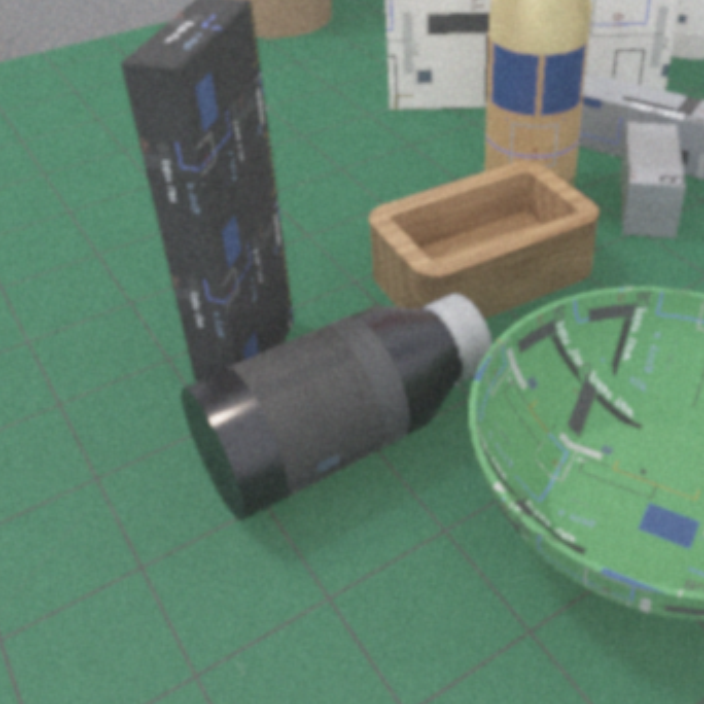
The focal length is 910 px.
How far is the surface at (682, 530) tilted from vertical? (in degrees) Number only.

90

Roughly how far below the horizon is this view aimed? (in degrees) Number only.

42

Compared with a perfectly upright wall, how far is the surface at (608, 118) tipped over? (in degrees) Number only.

0

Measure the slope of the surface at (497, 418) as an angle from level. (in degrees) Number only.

61

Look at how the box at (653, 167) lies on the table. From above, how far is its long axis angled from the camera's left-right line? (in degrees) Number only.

78

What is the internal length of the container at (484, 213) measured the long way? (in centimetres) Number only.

7

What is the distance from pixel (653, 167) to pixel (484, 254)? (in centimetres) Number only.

10

